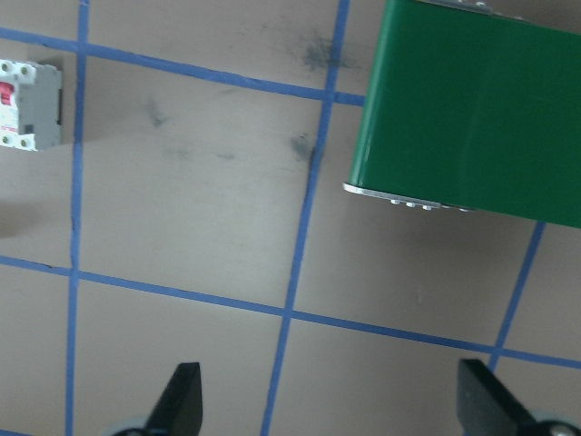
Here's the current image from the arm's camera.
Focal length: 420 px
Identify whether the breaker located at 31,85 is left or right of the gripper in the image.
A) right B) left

B)

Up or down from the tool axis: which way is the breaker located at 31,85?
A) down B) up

B)

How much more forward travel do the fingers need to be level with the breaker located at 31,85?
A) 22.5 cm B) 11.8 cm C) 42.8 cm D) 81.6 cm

A)

